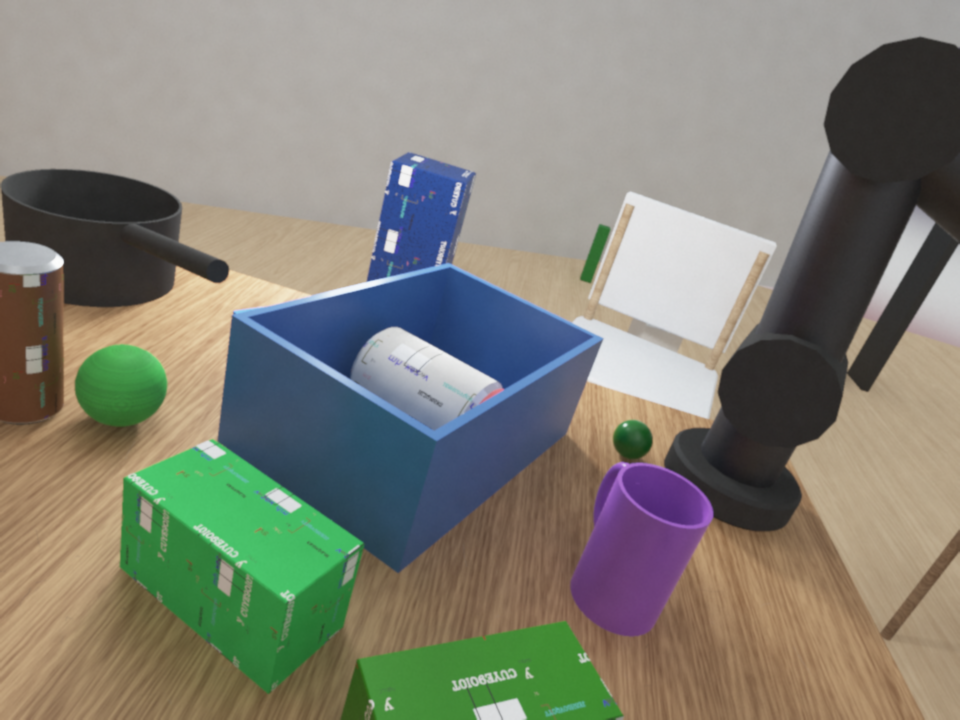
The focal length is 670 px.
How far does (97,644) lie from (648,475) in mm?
379

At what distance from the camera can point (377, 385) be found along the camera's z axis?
2.007 ft

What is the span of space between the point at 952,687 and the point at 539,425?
175.7 centimetres

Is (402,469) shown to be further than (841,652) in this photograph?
No

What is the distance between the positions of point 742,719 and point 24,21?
11.389ft

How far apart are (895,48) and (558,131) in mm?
3505

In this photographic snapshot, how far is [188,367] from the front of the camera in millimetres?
649

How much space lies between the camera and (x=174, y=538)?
386mm

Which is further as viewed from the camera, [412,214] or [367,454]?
[412,214]

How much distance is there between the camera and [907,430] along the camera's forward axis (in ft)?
10.562

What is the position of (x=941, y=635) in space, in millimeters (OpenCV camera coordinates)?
(1303, 778, 1880)

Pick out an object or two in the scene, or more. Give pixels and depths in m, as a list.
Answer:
- box [238,559]: 0.365 m
- ball [121,385]: 0.512 m

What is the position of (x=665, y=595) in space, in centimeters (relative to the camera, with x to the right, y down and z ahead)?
(13.5, 17.1, 48.4)

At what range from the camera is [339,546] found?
394mm

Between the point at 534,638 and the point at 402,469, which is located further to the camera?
the point at 402,469

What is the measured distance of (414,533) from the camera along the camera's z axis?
1.573 feet

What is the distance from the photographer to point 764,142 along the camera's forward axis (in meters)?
4.405

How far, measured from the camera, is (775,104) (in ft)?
14.052
